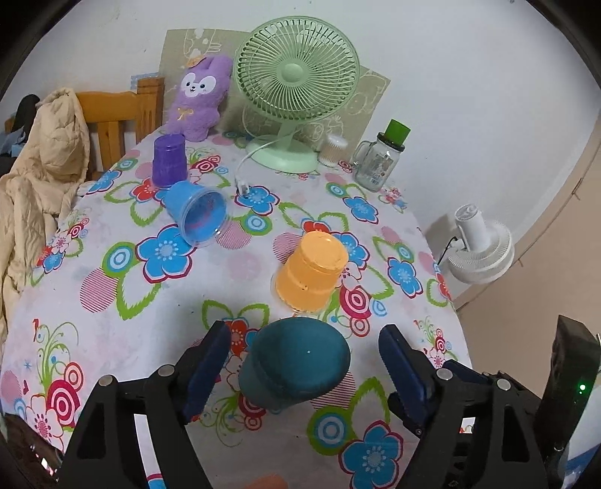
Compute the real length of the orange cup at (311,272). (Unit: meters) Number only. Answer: 0.091
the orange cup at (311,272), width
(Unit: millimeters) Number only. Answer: 58
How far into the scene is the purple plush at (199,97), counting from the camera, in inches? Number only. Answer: 14.9
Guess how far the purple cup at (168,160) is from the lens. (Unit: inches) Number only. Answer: 11.4
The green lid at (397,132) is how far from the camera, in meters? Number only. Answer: 0.434
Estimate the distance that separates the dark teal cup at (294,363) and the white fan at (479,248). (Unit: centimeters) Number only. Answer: 81.2
